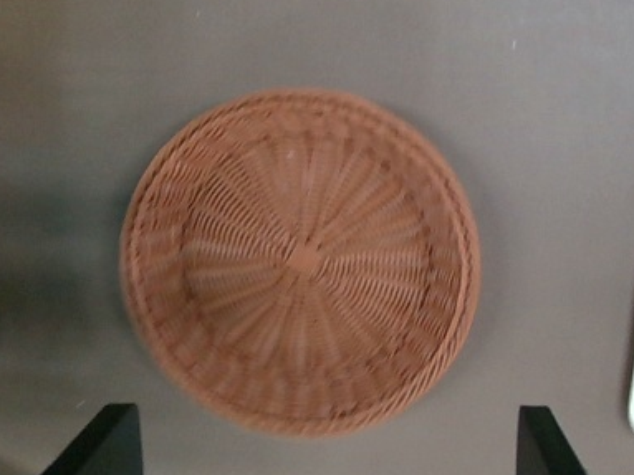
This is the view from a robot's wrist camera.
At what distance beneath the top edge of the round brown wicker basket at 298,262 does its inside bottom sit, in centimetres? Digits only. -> 4.7
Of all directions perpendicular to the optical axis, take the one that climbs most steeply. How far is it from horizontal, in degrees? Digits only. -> 14
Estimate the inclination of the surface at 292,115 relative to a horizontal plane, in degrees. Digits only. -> 57
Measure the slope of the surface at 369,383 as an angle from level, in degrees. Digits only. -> 50
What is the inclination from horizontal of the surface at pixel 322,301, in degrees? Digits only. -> 1
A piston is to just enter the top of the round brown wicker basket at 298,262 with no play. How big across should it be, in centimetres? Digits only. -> 27.4
